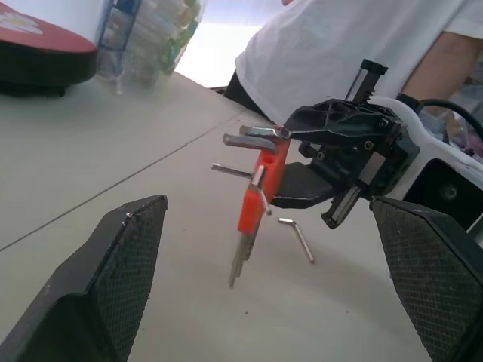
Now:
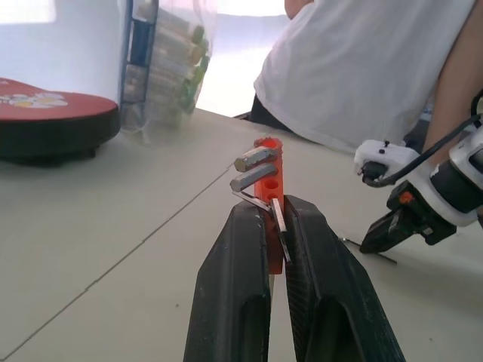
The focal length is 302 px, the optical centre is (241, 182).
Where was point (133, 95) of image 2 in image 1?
[113, 41]
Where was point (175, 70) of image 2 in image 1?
[161, 26]
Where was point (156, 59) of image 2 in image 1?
[144, 10]
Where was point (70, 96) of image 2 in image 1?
[46, 26]
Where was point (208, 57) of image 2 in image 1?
[197, 23]
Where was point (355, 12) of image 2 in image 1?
[345, 14]
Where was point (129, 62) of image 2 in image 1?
[115, 5]
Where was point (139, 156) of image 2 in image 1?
[110, 106]
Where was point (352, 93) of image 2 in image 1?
[326, 90]
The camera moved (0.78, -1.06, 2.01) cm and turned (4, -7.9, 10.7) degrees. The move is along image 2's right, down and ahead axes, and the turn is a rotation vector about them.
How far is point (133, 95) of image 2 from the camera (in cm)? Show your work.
Match in image 1: (113, 41)
Lens distortion: small
With the camera's turn undone = (113, 41) rotated by (-4, 7.9, -10.7) degrees = (142, 92)
Parallax in x = 142 - 133 = 9 px, too small to triangulate
Depth ~ 54.3 cm
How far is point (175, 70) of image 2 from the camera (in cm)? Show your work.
Match in image 1: (161, 26)
Lens distortion: small
With the camera's turn undone = (161, 26) rotated by (-4, 7.9, -10.7) degrees = (182, 69)
Parallax in x = 182 - 175 = 7 px, too small to triangulate
Depth ~ 55.8 cm
